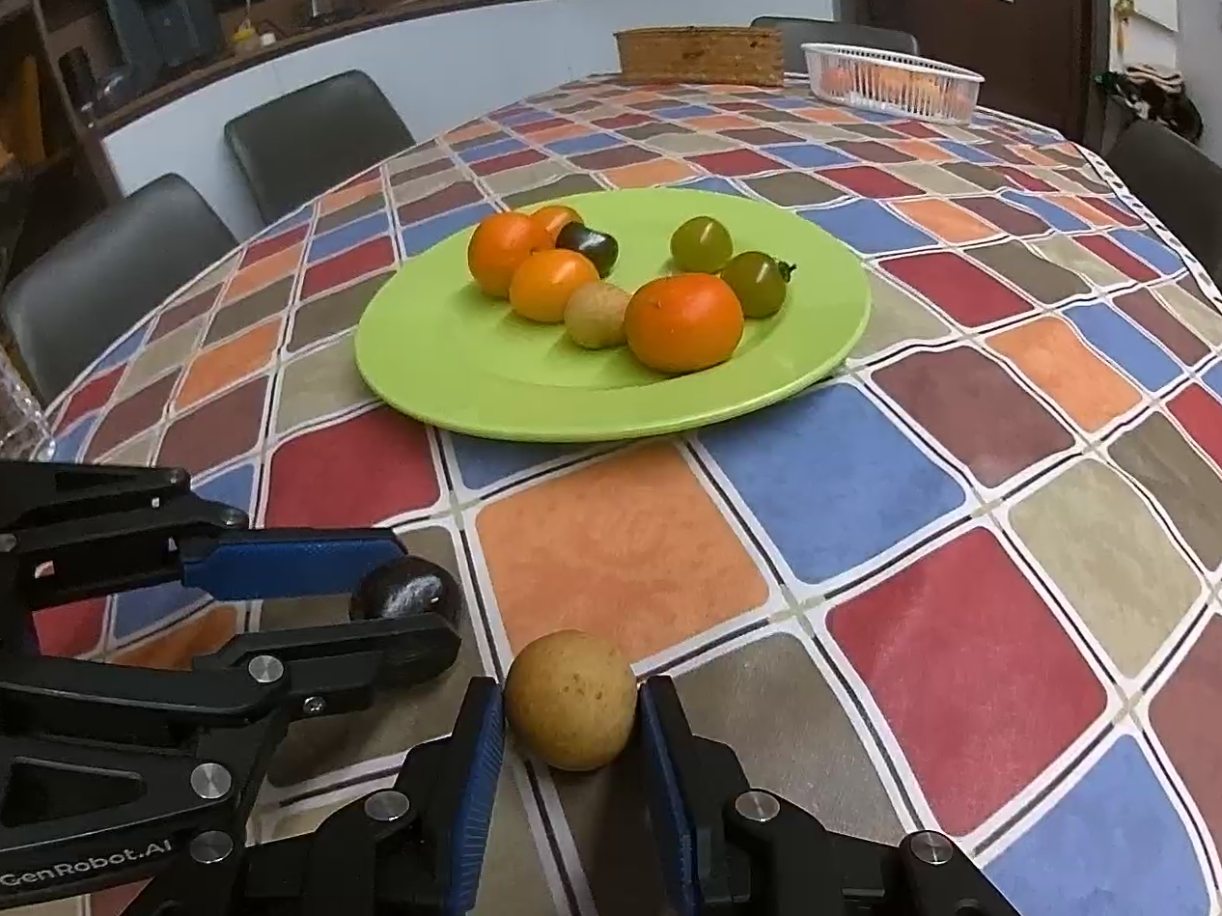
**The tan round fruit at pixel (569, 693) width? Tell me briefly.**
Roughly 2.7 centimetres.

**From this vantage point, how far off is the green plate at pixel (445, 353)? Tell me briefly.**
It's roughly 22.7 centimetres from the lens.

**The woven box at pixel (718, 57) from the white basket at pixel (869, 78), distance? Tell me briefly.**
It's about 24.4 centimetres.

